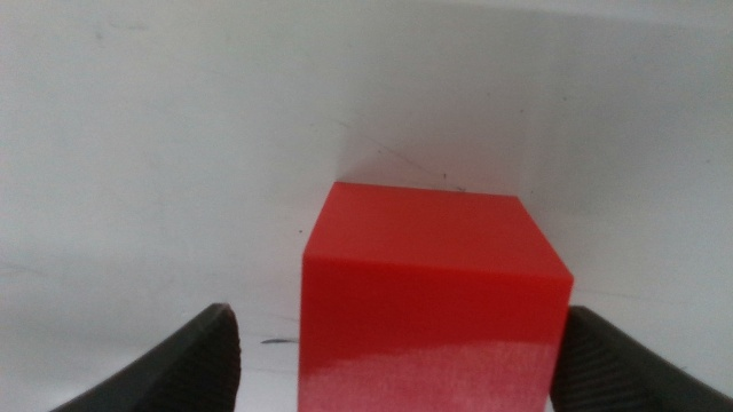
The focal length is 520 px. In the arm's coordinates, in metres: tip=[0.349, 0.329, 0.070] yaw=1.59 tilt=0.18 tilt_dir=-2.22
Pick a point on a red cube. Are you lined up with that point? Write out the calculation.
Red cube: pixel (433, 285)
Where the gripper would land: (395, 343)
Gap right in the image ≈ 0.007 m
Gap up in the image ≈ 0.019 m
Image right, in the arm's axes = (cos(yaw), sin(yaw)) = (cos(1.59), sin(1.59)) = (-0.019, 1.000)
Image up, in the arm's axes = (-sin(yaw), cos(yaw)) = (-1.000, -0.019)
Move = gap right × image right + gap up × image up = 0.007 × (-0.019, 1.000) + 0.019 × (-1.000, -0.019) = (-0.019, 0.007) m
Target = tip + move = (0.349, 0.329) + (-0.019, 0.007) = (0.330, 0.336) m
Distance to move = √((-0.019)² + 0.007²) = 0.02025 m
Lined up (within 0.02 m)? 0.02025 ≥ 0.02, so no
